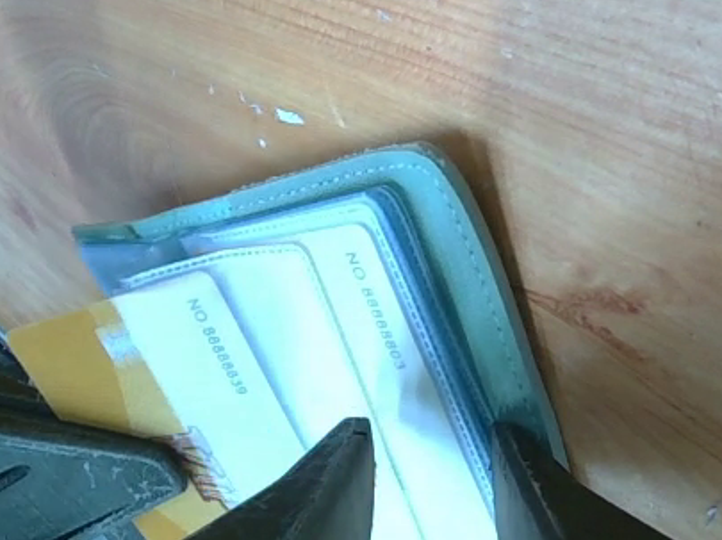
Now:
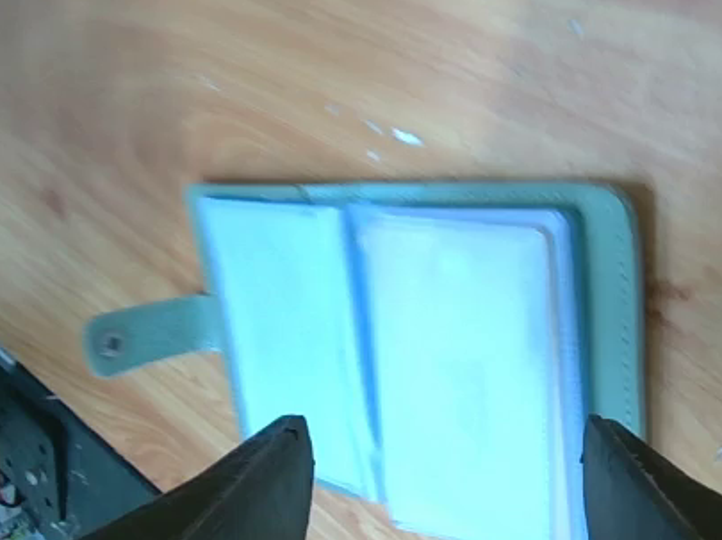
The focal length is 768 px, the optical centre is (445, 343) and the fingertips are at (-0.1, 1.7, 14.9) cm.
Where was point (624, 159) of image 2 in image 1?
[520, 120]
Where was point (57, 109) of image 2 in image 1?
out of view
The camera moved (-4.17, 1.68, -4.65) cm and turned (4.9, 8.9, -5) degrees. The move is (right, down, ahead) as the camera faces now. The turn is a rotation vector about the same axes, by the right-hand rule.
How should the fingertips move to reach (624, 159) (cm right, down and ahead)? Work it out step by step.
In image 1: (520, 120)
Lens distortion: small
With the camera's turn undone = (520, 120) rotated by (-4.9, -8.9, 5) degrees = (416, 193)
Parallax in x = 416 − 624 = -208 px
Pixels from centre = 416 − 445 = -29 px
Depth = (focal length × move right − pixels from centre × move ahead) / parallax = (768 × (-4.17) − (-29) × (-4.65)) / (-208) = (-3202.56 − 134.85) / (-208) = -3337.41 / (-208) = 16.0 cm
Right of the camera = (x − centre x) × depth / focal length = (624 − 445) × 16.0 / 768 = 3.7 cm
Down from the camera = (y − centre y) × depth / focal length = (159 − 343) × 16.0 / 768 = -3.8 cm
From the fingertips = (right, down, depth) − fingertips = (3.7, -3.8, 16.0) − (-0.1, 1.7, 14.9) = (3.8, -5.5, 1.1) cm
Between the fingers? no
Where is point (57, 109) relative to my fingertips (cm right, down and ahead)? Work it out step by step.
In image 1: out of view, so can't triangulate
Depth ≈ 29.4 cm
Right of the camera ≈ -15.0 cm
Down from the camera ≈ -9.1 cm
From the fingertips = (right, down, depth) − fingertips = (-15.0, -9.1, 29.4) − (-0.1, 1.7, 14.9) = (-14.9, -10.8, 14.5) cm
Between the fingers? no
